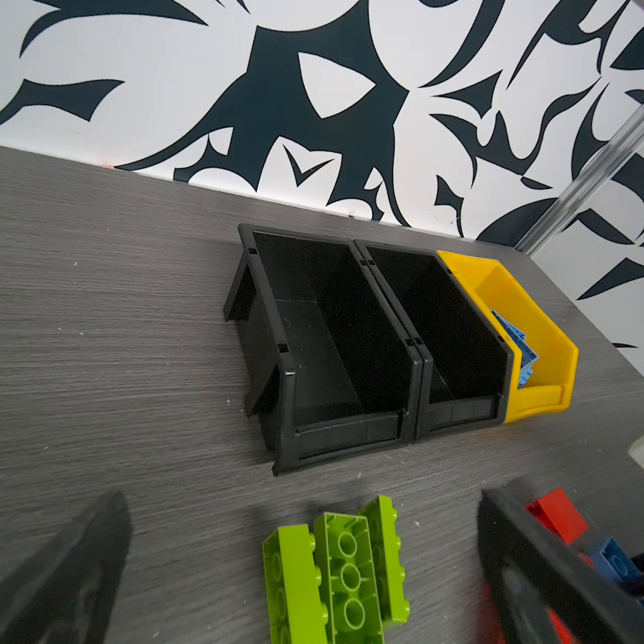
Checking the lime green plastic brick seen at (298, 615) against the lime green lego seen at (380, 513), the one nearer my gripper is the lime green plastic brick.
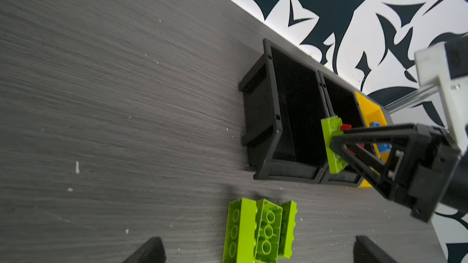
Checking the outer black bin seen at (285, 107) against the lime green lego seen at (289, 206), the one nearer my gripper is the lime green lego.
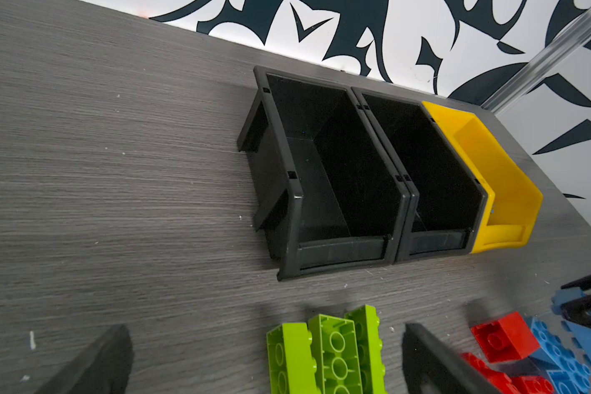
Checking the yellow bin seen at (513, 194) against the lime green lego seen at (363, 315), the one nearer my gripper is the lime green lego.
